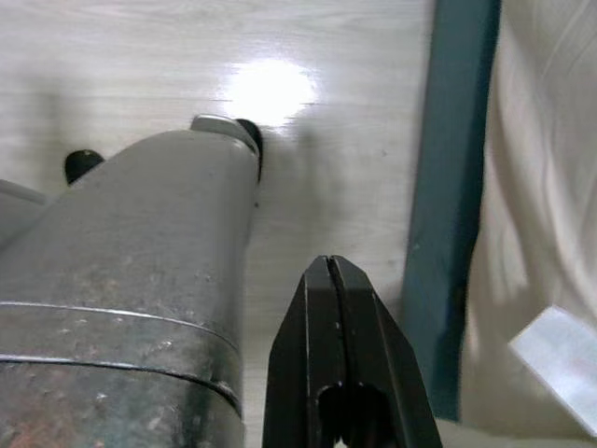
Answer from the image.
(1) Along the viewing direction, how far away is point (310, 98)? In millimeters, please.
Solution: 573
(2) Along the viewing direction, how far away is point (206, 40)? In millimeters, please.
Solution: 545
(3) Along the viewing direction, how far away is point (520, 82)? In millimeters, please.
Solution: 304
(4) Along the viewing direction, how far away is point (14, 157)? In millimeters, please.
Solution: 584
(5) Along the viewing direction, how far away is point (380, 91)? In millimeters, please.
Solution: 564
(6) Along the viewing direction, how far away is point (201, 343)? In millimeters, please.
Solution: 94
